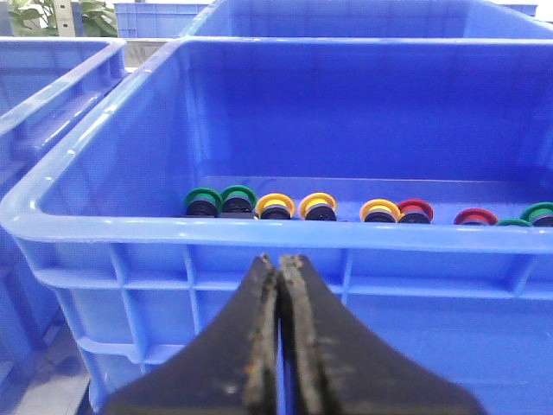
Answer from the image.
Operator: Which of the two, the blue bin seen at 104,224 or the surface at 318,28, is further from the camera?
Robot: Given the blue bin seen at 104,224 and the surface at 318,28, the farther one from the lens is the surface at 318,28.
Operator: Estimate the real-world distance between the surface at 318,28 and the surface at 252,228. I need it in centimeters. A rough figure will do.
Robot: Going straight from the surface at 318,28 to the surface at 252,228 covers 65 centimeters.
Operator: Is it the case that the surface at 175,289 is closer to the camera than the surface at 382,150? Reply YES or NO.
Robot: YES
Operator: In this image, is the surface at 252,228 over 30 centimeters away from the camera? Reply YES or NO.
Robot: NO
